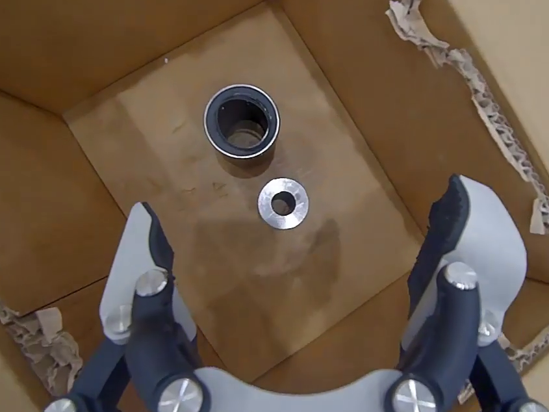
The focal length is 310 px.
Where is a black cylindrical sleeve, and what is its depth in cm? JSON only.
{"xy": [241, 121], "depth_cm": 24.0}
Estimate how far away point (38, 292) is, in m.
0.135
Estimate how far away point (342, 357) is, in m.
0.229
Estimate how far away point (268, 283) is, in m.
0.273
